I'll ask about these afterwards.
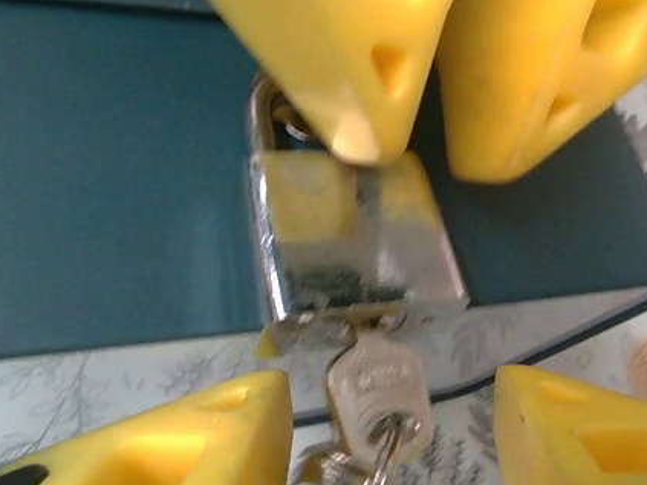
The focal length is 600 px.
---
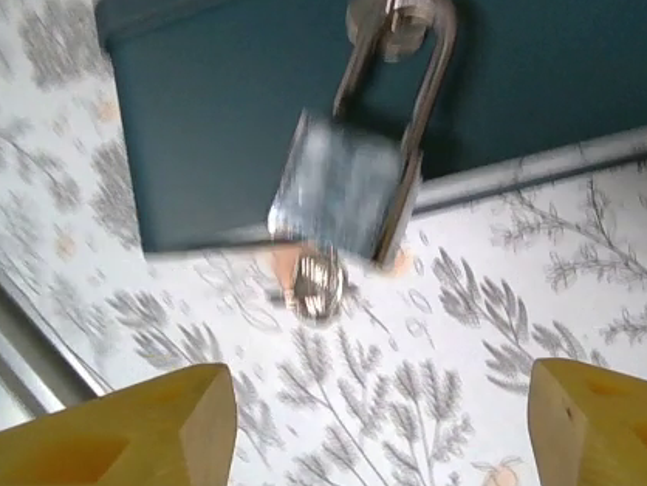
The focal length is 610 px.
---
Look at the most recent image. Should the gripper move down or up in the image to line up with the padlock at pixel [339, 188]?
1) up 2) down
1)
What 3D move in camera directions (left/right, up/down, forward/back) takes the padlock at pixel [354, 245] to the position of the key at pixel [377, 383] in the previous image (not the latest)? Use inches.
right: 0.1 inches, down: 0.8 inches, back: 0.0 inches
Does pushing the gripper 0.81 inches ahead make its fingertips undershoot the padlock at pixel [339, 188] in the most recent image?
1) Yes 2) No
1)
